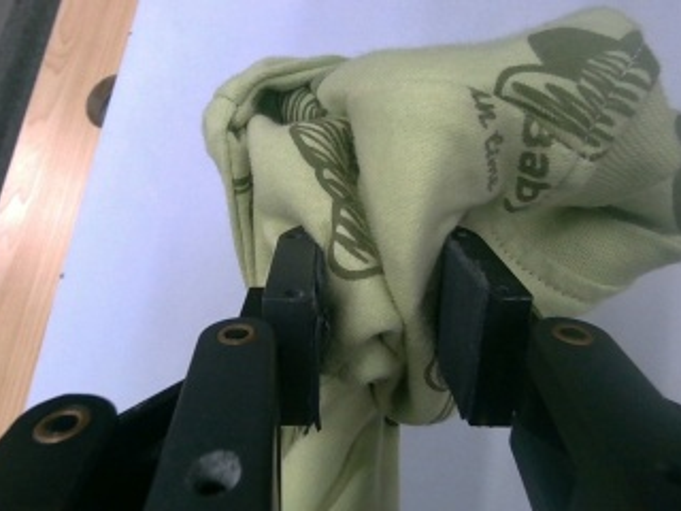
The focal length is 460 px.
From where this photo was taken, how far away is the surface at 633,226?
(a) 44.7 centimeters
(b) 21.8 centimeters
(c) 92.0 centimeters
(d) 10.6 centimeters
(d) 10.6 centimeters
From where this photo was taken, how far away is the surface at 639,99?
(a) 3.9 centimeters
(b) 9.3 centimeters
(c) 6.0 centimeters
(b) 9.3 centimeters
From where this photo was taken, how far away is the surface at 650,171?
(a) 5.6 centimeters
(b) 9.6 centimeters
(c) 16.5 centimeters
(d) 28.2 centimeters
(b) 9.6 centimeters
From where this photo was taken, how far away is the surface at 122,333?
(a) 31.5 centimeters
(b) 67.6 centimeters
(a) 31.5 centimeters
From where this photo was taken, how far away is the surface at 428,375?
(a) 9.9 centimeters
(b) 3.6 centimeters
(c) 5.0 centimeters
(d) 7.0 centimeters
(a) 9.9 centimeters
From where this photo was taken, how far away is the surface at 537,94?
(a) 9.1 centimeters
(b) 2.5 centimeters
(c) 1.3 centimeters
(d) 4.8 centimeters
(a) 9.1 centimeters
Could you estimate how far the surface at 490,90 is from the camera?
(a) 6.0 centimeters
(b) 2.6 centimeters
(c) 4.0 centimeters
(d) 9.0 centimeters
(d) 9.0 centimeters
